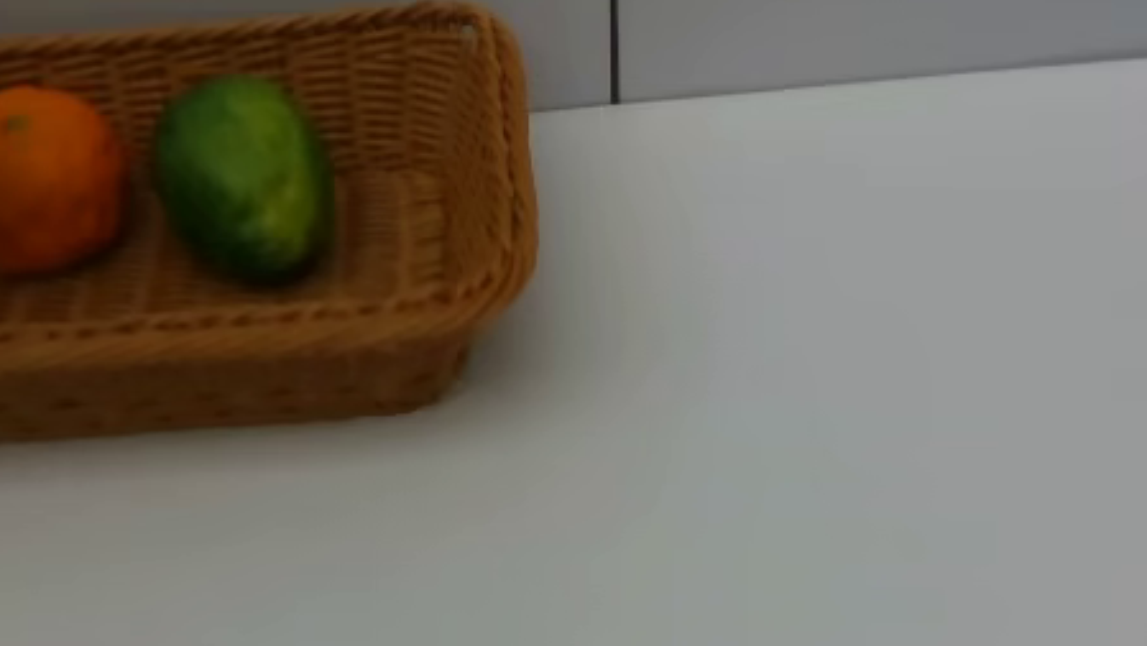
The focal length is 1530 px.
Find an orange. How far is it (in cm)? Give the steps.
Pixel: (29, 202)
Edges: (28, 88), (28, 271)
Size in pixels = 271 - 88 = 183 px
Real size ~ 6.9 cm
Depth = focal length * real size / size in pixels = 1530 * 6.9 / 183 = 57.7 cm
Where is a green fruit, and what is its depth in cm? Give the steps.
Pixel: (243, 172)
Edges: (243, 77), (243, 279)
Size in pixels = 279 - 77 = 202 px
Real size ~ 7.6 cm
Depth = focal length * real size / size in pixels = 1530 * 7.6 / 202 = 57.6 cm
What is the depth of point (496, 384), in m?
0.546
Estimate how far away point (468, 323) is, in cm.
46.9
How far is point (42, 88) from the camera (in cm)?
60.8
